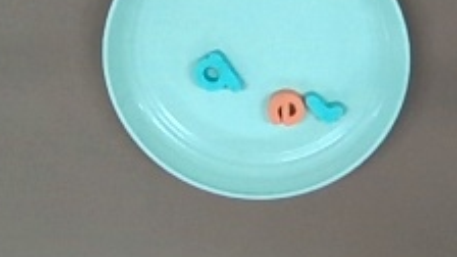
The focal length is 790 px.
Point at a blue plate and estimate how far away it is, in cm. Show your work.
Location: (243, 9)
Endpoints: (103, 56), (409, 56)
Span in pixels = 409 - 103 = 306 px
Actual span ≈ 19.8 cm
Depth = focal length * actual span / span in pixels = 790 * 19.8 / 306 = 51.1 cm
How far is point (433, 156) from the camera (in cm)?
55.8
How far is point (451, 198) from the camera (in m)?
0.57
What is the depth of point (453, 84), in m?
0.54
